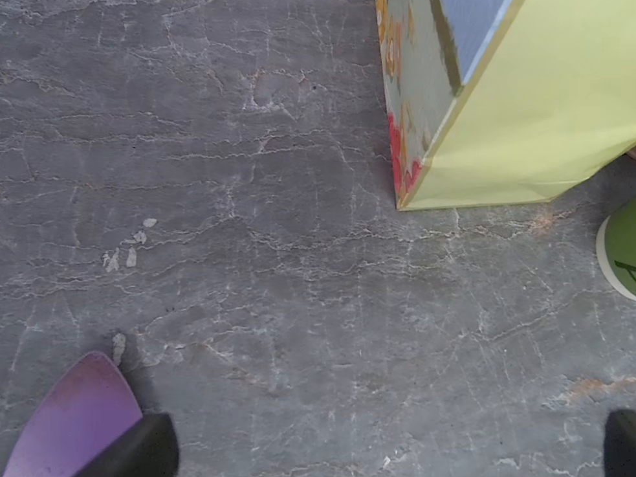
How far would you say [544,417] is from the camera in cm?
25.7

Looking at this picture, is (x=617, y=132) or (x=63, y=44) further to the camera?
(x=63, y=44)

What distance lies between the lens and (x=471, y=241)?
279mm

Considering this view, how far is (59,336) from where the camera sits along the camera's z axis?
27.2 cm

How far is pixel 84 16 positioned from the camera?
317mm

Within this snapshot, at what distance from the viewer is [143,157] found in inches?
11.58

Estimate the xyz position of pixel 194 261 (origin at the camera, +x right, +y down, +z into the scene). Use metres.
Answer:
(-0.072, 0.012, 0.280)

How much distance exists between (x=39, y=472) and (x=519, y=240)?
291mm

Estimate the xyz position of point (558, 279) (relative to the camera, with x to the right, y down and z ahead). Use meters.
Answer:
(0.160, 0.026, 0.273)

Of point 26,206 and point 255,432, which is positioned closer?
point 255,432

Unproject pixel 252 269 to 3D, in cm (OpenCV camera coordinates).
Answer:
(-3.7, 1.6, 27.8)

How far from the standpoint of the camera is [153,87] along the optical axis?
1.001 feet

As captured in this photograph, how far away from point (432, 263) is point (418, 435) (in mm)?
94

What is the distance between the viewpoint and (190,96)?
30.3 centimetres

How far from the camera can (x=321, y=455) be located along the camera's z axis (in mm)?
256

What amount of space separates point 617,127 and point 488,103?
0.246 feet

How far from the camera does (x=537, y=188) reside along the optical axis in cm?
24.9

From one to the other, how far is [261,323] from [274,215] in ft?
0.203

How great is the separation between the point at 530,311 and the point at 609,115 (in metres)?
0.138

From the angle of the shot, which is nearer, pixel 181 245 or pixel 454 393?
pixel 454 393

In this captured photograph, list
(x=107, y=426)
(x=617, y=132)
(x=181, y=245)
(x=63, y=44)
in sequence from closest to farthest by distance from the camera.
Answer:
(x=617, y=132), (x=107, y=426), (x=181, y=245), (x=63, y=44)

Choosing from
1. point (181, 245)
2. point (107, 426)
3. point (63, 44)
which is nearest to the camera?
point (107, 426)

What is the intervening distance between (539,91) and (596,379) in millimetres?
197
